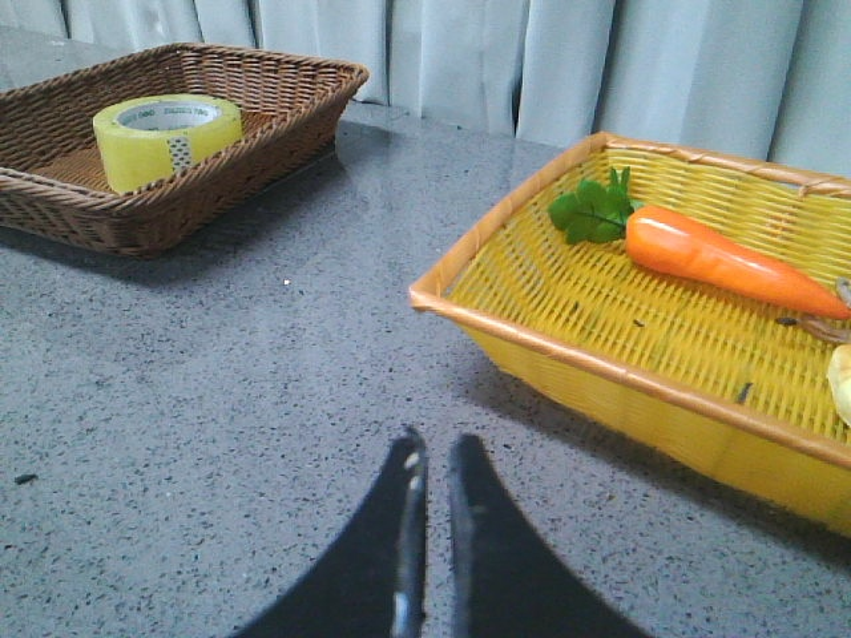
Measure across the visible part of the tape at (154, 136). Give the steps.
Actual size ≈ 10.8 cm
Opposite edges: (100, 155), (237, 109)
Size in the image = sqrt((237 - 100)^2 + (155 - 109)^2) = 145 px
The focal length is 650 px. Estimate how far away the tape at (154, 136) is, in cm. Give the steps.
Depth = focal length * actual size / size in the image = 650 * 10.8 / 145 = 48.4 cm
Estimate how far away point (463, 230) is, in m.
0.515
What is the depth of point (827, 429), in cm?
33.2
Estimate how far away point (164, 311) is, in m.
0.409
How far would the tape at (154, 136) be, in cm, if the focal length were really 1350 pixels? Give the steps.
Depth = focal length * actual size / size in the image = 1350 * 10.8 / 145 = 100.6 cm
